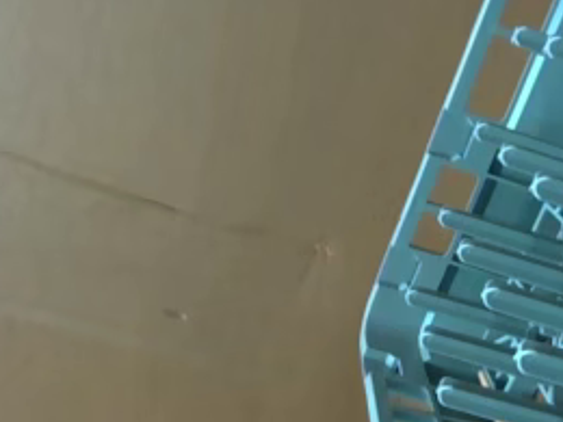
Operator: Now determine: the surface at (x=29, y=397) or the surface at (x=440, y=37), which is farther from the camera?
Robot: the surface at (x=29, y=397)
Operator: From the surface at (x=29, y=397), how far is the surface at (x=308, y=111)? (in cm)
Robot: approx. 39.0 cm
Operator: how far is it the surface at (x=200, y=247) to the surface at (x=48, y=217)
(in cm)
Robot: approx. 13.4 cm
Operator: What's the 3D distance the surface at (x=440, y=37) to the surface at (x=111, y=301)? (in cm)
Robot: approx. 36.9 cm
